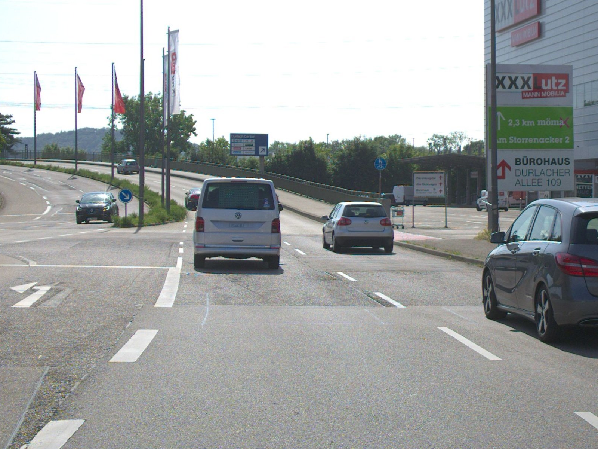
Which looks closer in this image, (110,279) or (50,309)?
(50,309)

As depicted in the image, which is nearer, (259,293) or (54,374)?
(54,374)

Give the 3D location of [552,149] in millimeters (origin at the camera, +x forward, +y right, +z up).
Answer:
(42973, 8528, 2516)

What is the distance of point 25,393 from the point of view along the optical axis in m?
9.75

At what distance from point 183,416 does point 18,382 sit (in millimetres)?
2115

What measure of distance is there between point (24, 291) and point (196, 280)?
394 centimetres

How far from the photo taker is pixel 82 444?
7.79 m

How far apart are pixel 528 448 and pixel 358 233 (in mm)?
27920

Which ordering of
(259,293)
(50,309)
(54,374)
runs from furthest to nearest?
(259,293) > (50,309) > (54,374)

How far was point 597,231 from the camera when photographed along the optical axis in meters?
12.6

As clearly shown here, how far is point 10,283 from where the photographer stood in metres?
20.6

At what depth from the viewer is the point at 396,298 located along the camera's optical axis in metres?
18.9

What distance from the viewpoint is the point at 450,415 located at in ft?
28.9

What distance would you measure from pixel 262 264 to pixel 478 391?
17.8 metres

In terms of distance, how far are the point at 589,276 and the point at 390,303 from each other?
6062 millimetres

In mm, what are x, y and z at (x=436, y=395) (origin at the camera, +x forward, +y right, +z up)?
(9680, 1042, -1285)

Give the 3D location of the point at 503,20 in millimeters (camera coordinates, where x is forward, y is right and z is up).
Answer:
(40896, 6535, 6476)

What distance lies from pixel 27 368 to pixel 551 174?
33.9 m

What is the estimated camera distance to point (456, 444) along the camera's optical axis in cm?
781

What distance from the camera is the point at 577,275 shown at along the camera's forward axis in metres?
12.6

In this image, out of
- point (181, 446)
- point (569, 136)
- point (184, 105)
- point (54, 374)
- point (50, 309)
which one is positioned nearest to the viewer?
point (181, 446)

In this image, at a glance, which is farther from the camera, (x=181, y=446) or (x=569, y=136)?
(x=569, y=136)

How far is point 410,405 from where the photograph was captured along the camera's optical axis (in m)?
9.22
